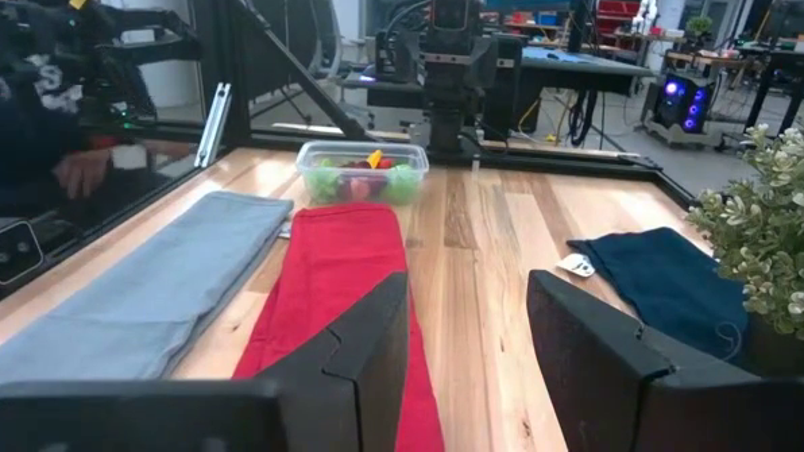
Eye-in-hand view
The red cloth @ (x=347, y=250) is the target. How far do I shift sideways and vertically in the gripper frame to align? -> left 0.094 meters, down 0.139 meters
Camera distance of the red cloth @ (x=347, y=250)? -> about 0.449 meters
